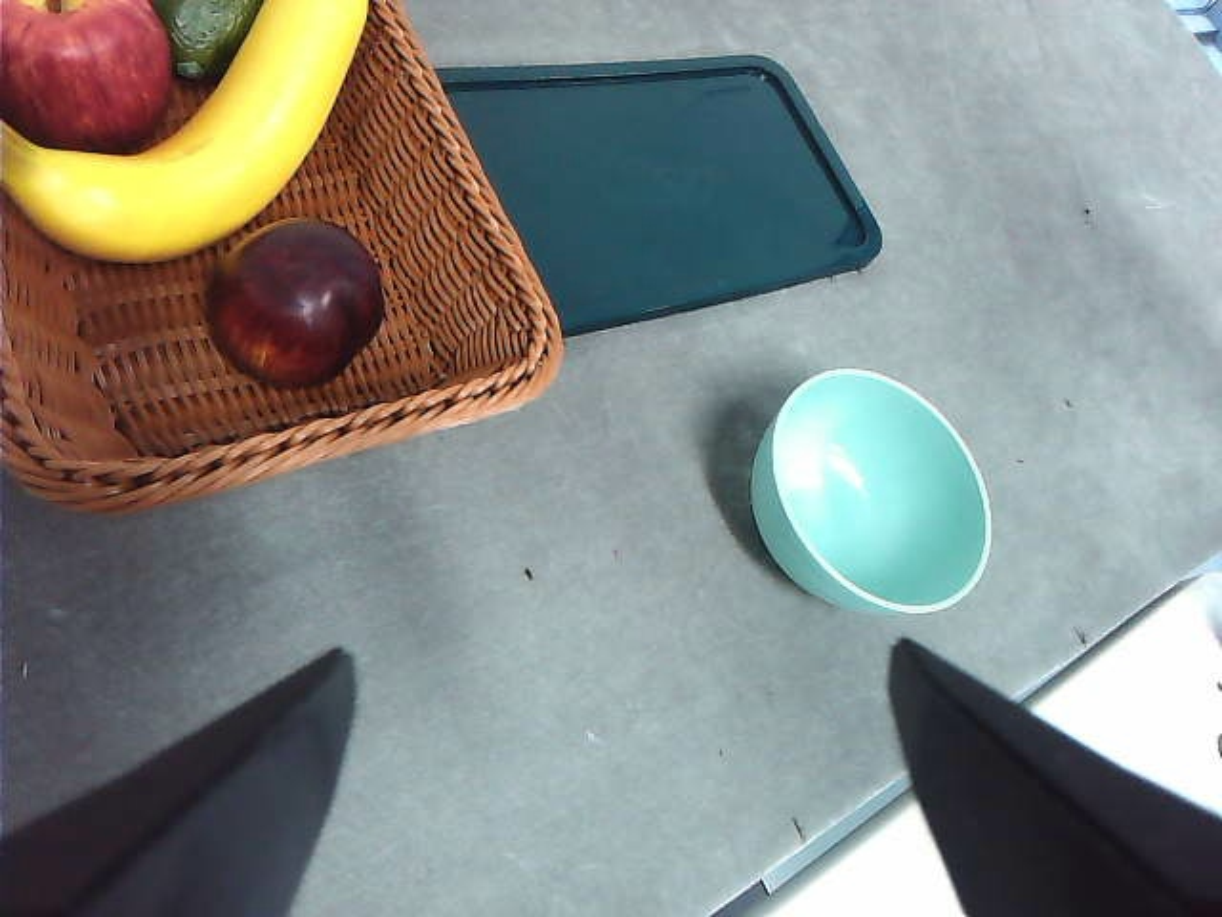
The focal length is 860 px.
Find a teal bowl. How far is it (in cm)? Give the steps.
Location: (871, 490)
Opposite edges: (752, 480), (987, 502)
Apparent size = √((987 - 752)² + (502 - 480)²) = 236 px
True size ≈ 11.8 cm
Depth = focal length × true size / apparent size = 860 × 11.8 / 236 = 43.0 cm
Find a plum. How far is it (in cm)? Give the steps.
Location: (296, 300)
Opposite edges: (233, 365), (357, 241)
Apparent size = √((357 - 233)² + (365 - 241)²) = 175 px
True size ≈ 6.6 cm
Depth = focal length × true size / apparent size = 860 × 6.6 / 175 = 32.4 cm
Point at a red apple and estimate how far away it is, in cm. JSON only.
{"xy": [83, 67], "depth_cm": 31.0}
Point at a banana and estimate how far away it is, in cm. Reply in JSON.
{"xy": [201, 144], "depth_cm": 33.6}
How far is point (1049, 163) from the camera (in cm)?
68.0
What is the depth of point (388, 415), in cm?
30.9
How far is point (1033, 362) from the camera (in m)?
0.571
